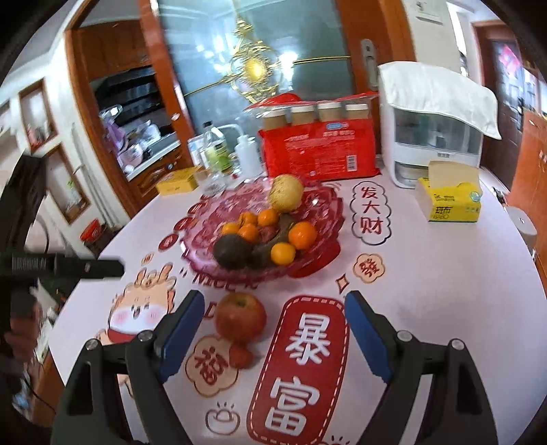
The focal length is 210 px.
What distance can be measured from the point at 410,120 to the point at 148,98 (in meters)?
2.463

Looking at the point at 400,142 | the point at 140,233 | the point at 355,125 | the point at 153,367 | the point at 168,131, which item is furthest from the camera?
the point at 168,131

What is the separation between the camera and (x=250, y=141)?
578 millimetres

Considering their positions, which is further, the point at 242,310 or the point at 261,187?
the point at 261,187

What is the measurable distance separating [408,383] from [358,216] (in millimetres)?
374

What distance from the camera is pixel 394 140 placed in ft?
1.172

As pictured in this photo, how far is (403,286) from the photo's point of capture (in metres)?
0.255

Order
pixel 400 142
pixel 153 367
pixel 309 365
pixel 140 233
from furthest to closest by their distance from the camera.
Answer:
pixel 140 233 > pixel 400 142 > pixel 309 365 > pixel 153 367

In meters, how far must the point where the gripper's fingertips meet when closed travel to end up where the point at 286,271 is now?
0.111

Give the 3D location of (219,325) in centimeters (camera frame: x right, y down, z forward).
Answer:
(-6.5, 10.6, 22.9)

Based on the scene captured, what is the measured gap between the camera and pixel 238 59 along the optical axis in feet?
1.594

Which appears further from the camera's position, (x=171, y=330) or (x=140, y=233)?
(x=140, y=233)

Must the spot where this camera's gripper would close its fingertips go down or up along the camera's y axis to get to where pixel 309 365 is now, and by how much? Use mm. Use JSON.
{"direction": "down", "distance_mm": 116}

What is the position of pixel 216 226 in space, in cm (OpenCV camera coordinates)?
(-11.3, -1.8, 40.3)

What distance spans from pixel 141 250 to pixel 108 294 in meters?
0.149

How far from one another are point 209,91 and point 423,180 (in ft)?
2.348

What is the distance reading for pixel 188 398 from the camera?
19.4cm

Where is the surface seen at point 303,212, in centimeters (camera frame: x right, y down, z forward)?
(5.5, -4.5, 39.3)

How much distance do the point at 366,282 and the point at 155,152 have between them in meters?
1.765

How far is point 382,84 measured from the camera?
1.002 feet

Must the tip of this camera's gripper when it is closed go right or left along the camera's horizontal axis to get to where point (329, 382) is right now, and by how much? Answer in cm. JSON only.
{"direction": "right", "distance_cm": 6.1}

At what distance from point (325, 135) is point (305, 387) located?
1.564 feet

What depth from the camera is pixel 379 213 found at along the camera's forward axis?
38.0cm

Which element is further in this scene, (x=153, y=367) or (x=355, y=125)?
(x=355, y=125)

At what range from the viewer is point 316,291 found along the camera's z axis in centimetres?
28.9

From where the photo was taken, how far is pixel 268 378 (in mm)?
208

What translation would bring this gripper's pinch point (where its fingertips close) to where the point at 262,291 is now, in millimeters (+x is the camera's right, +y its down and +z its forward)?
(-19, 47, 180)
